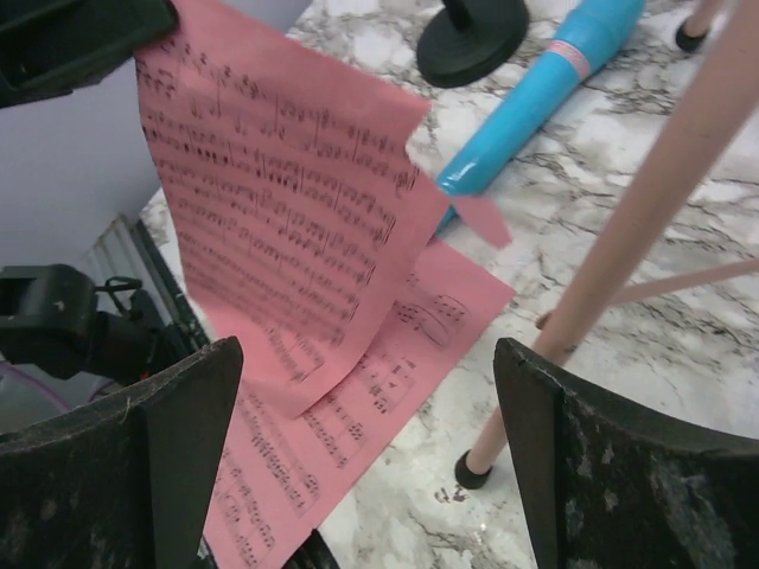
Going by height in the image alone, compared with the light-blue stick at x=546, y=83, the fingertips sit lower.
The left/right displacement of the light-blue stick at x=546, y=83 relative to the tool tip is 12.3 cm right.
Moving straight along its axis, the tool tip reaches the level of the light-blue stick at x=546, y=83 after 24.2 cm.
